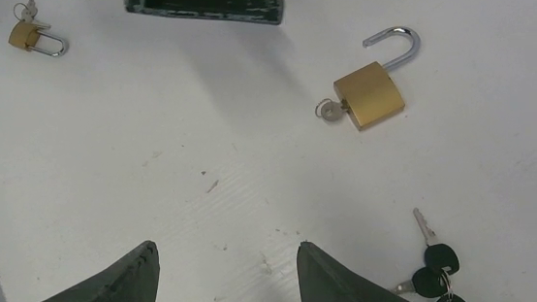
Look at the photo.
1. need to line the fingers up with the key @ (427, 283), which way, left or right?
right
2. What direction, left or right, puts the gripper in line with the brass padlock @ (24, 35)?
left
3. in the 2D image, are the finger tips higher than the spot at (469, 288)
yes
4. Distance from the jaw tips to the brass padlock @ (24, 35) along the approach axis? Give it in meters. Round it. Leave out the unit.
0.34
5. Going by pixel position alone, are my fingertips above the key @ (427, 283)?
yes
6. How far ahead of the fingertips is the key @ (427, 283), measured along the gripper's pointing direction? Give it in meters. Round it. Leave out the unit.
0.05
